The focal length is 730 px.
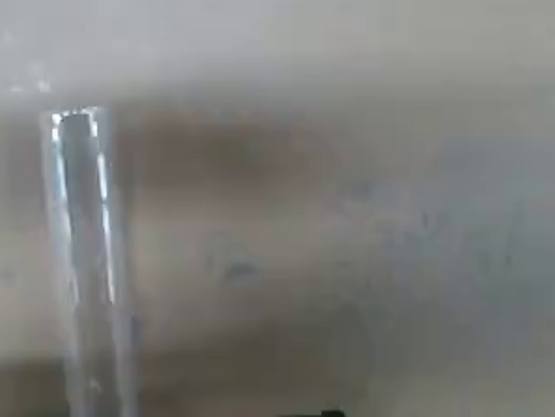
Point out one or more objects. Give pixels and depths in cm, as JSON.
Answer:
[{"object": "thermometer", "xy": [92, 365], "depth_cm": 19.2}]

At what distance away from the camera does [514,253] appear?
0.670ft

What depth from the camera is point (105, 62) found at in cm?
18.0

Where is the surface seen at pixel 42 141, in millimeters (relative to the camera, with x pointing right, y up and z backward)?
(-61, 17, -180)

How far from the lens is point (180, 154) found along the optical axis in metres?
0.19

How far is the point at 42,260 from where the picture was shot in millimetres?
185

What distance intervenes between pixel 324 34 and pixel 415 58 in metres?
0.03

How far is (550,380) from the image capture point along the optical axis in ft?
0.70

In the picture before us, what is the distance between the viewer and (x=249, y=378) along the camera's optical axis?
199 millimetres

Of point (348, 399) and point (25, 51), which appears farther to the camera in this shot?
point (348, 399)

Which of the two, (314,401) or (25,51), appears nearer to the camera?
(25,51)

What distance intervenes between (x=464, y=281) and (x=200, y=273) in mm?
71

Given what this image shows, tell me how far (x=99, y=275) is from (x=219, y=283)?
32 millimetres

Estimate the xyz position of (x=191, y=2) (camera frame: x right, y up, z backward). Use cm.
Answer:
(-2.2, 5.2, -18.1)

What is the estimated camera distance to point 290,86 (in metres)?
0.19

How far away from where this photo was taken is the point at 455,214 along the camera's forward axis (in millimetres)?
200
